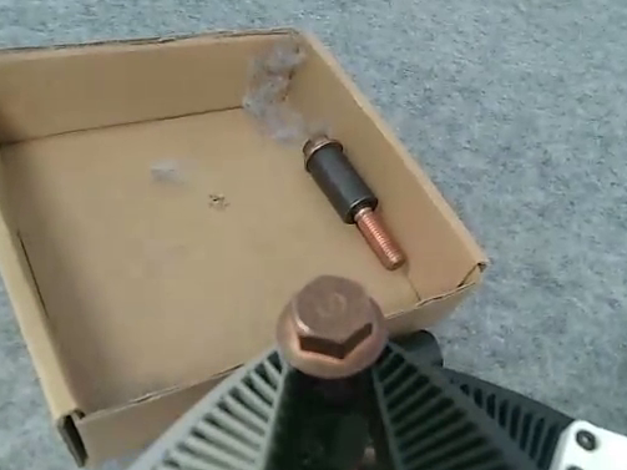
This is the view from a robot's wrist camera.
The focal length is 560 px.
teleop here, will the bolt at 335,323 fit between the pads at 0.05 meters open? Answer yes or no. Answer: yes
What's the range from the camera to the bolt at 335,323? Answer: I'd estimate 110 millimeters.
